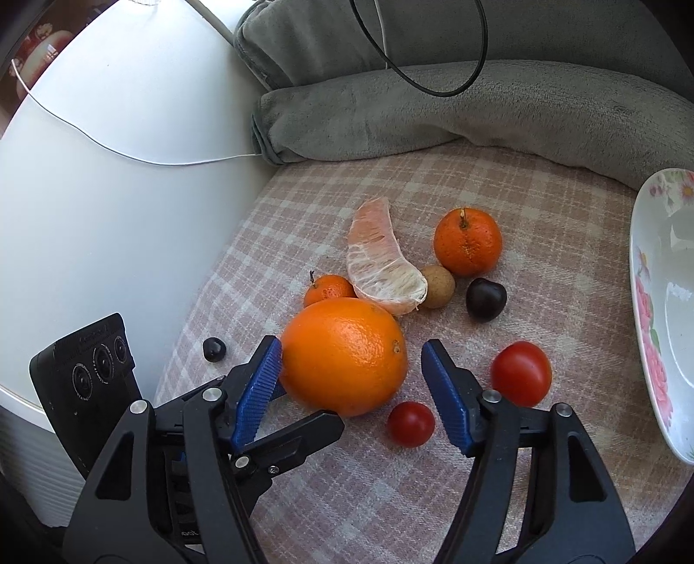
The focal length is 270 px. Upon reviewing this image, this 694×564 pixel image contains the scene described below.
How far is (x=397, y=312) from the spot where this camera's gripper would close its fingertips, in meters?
0.030

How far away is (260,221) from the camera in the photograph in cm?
30.6

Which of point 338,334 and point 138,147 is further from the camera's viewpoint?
point 138,147

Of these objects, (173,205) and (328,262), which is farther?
(173,205)

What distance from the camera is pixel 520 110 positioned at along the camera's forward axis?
0.126 m

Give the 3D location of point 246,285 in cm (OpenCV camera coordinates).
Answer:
(-10.6, 1.2, 26.2)

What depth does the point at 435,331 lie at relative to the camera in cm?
14.9

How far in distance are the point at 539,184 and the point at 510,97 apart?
66 mm

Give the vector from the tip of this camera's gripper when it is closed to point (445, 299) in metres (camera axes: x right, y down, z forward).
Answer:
(0.052, -0.023, 0.012)

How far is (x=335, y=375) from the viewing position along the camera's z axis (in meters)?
0.106

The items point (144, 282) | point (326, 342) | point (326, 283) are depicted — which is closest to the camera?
point (326, 342)

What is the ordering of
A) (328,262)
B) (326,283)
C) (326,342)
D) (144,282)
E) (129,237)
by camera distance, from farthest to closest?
1. (144,282)
2. (129,237)
3. (328,262)
4. (326,283)
5. (326,342)

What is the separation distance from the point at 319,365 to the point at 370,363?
0.021 m

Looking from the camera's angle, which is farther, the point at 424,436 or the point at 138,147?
the point at 138,147

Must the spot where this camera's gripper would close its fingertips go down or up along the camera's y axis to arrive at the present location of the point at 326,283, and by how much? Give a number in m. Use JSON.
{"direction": "up", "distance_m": 0.030}

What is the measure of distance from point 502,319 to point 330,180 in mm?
218

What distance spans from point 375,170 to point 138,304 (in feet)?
1.094

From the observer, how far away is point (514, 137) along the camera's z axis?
153 mm

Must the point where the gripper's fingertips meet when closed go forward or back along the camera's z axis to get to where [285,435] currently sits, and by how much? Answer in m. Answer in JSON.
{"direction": "back", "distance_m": 0.031}

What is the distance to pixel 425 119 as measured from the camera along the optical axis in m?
0.187

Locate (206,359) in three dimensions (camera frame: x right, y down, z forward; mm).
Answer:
(-139, 82, 223)

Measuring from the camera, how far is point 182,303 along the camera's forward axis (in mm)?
318

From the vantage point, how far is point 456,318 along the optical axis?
14.6 centimetres

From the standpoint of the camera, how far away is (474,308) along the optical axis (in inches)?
5.16

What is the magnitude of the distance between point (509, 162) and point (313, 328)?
0.619ft

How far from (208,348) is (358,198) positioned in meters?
0.199

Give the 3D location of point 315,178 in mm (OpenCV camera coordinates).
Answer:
(-38, -108, 289)
